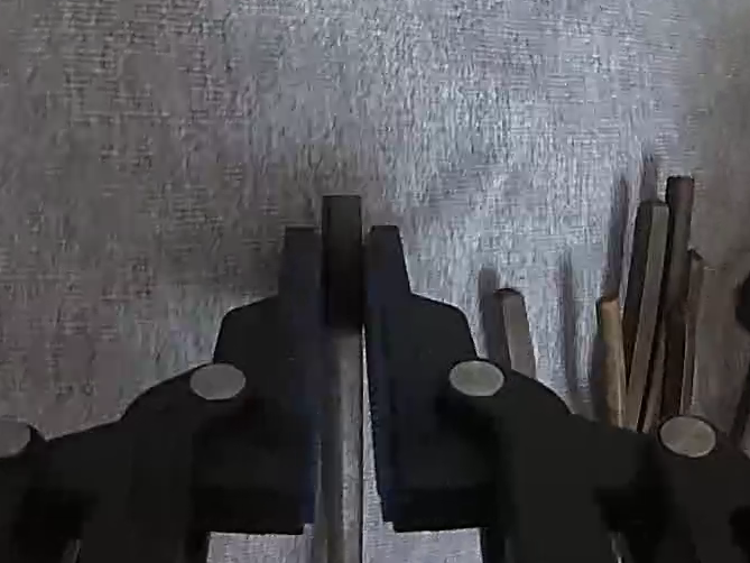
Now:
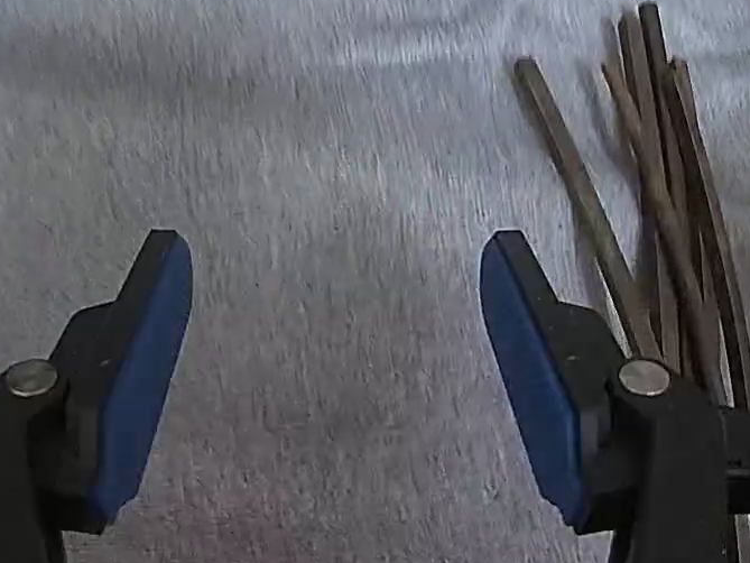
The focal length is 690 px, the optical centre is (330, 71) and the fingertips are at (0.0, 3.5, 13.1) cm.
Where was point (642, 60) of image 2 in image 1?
[656, 277]
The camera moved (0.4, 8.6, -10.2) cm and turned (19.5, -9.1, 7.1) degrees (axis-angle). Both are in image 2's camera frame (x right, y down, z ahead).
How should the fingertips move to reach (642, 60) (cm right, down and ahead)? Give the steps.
In image 1: (656, 277)
Lens distortion: large, but it has little effect on this depth
Without the rotation = (656, 277) rotated by (-19.5, 9.1, -7.1) degrees = (931, 550)
Shift in y = 550 - 60 = 490 px
Pixels from centre = 550 - 71 = 479 px
Depth = (focal length * move down - pixels from centre * move ahead) / shift = (690 * 8.6 - 479 * (-10.2)) / 490 = (5934 - (-4885.8)) / 490 = 10819.8 / 490 = 22.1 cm
Right of the camera ≈ 10.7 cm
Down from the camera ≈ -0.4 cm
From the fingertips = (right, down, depth) - fingertips = (10.7, -0.4, 22.1) - (0.0, 3.5, 13.1) = (10.7, -3.9, 9.0) cm
Between the fingers? no
